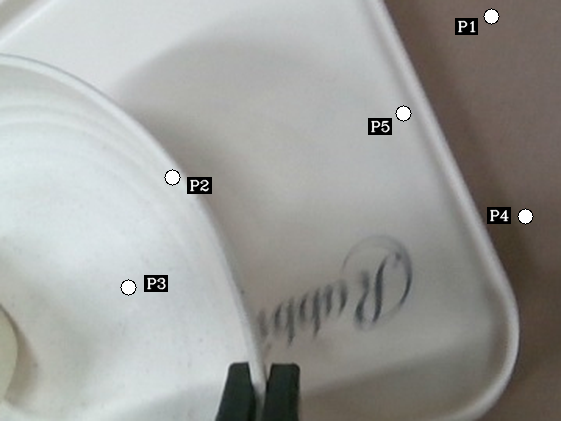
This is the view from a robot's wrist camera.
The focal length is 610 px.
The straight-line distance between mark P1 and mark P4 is 0.063 m.
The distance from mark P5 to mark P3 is 0.104 m.
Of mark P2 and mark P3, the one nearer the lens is mark P2.
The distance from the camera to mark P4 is 0.183 m.
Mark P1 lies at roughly 0.182 m from the camera.
